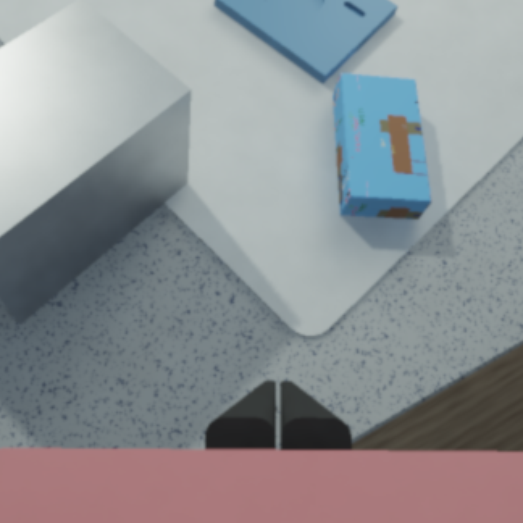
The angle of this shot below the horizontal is 66 deg.
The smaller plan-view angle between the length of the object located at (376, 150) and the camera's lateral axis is 90 deg.
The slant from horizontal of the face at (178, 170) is 90 deg.
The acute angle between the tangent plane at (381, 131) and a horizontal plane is 0 deg.
